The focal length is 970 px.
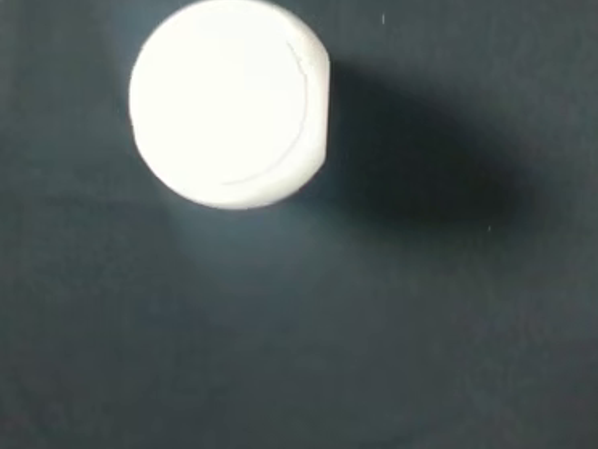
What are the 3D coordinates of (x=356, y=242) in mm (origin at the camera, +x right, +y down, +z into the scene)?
(21, 7, 364)

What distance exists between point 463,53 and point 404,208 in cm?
6.1

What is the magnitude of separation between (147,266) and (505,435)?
0.486 feet

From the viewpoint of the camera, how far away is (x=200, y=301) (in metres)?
0.36

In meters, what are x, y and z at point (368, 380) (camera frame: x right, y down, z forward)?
(0.026, 0.058, 0.369)

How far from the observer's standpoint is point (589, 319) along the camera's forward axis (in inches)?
14.54

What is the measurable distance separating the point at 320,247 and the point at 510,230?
7.0cm

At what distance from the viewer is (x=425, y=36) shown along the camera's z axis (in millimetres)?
358

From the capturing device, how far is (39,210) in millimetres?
359

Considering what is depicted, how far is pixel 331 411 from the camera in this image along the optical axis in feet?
1.21

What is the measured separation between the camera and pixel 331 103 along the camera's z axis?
1.178 feet

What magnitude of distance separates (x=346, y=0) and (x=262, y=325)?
0.12 metres

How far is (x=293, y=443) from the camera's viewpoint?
0.37 meters

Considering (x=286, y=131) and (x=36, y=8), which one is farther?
(x=36, y=8)

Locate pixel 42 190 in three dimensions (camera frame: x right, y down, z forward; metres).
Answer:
(-0.096, -0.013, 0.358)

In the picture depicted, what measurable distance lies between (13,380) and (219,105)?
0.658ft

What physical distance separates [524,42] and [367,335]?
4.83 inches

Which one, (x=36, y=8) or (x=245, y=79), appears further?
(x=36, y=8)

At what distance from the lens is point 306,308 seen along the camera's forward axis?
14.40 inches

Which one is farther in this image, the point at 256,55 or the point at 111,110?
the point at 111,110

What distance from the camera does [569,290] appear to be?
368 millimetres
